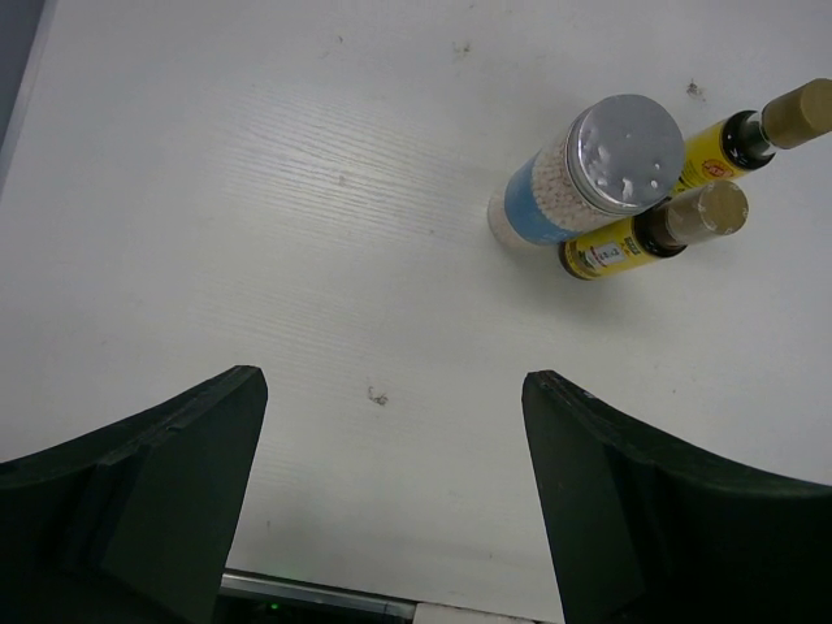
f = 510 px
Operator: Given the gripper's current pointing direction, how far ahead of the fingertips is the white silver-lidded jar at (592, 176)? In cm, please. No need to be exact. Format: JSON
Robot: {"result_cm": 12}
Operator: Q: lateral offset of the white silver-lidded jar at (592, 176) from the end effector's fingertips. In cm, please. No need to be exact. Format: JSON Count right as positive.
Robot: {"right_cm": 9}
